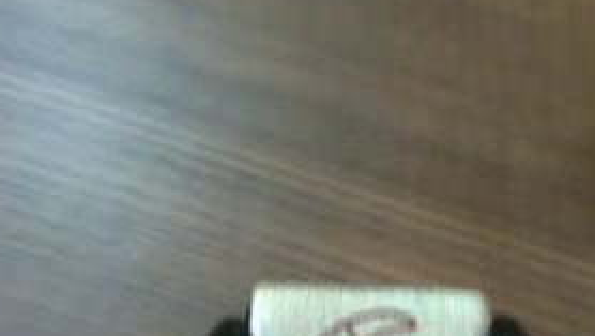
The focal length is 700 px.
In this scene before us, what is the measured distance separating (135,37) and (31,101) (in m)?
0.03

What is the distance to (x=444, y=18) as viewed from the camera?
15.1 cm

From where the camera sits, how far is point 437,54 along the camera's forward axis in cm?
15.1

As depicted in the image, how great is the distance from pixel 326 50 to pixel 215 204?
0.137ft

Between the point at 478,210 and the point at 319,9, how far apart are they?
0.06 meters

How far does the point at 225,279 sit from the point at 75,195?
0.128ft

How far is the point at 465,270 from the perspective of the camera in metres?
0.14

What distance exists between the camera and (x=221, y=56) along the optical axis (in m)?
0.16

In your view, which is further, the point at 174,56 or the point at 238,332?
the point at 174,56

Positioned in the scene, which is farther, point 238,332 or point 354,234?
point 354,234

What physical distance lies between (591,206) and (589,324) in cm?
2.4

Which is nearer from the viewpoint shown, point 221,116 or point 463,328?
point 463,328

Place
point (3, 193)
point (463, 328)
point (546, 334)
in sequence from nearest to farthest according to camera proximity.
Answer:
point (463, 328) → point (546, 334) → point (3, 193)

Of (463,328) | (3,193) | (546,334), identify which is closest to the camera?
(463,328)

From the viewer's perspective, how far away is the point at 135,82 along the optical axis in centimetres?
16.2

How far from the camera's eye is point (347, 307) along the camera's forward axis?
0.09m

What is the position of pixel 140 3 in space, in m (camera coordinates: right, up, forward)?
(-0.036, 0.039, 0.164)

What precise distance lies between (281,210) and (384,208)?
0.073ft

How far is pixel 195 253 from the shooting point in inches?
6.12

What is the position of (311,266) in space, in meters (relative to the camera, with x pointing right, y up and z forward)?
(0.003, -0.021, 0.151)

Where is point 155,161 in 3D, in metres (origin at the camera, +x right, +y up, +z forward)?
(-0.031, 0.002, 0.159)

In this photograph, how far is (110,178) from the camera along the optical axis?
0.16m

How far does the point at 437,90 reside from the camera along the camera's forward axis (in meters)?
0.15
